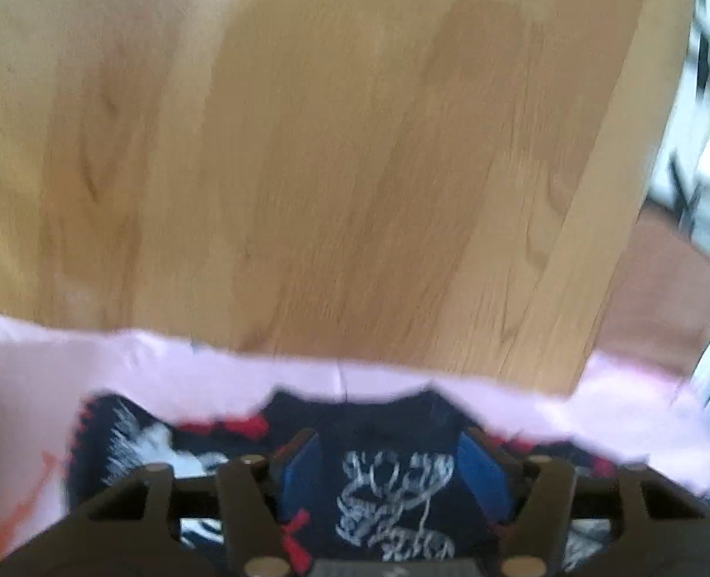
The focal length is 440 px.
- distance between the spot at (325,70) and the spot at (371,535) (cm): 29.1
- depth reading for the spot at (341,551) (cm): 18.3
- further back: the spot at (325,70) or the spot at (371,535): spot at (325,70)
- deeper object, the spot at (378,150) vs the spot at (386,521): spot at (378,150)
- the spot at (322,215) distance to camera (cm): 32.3
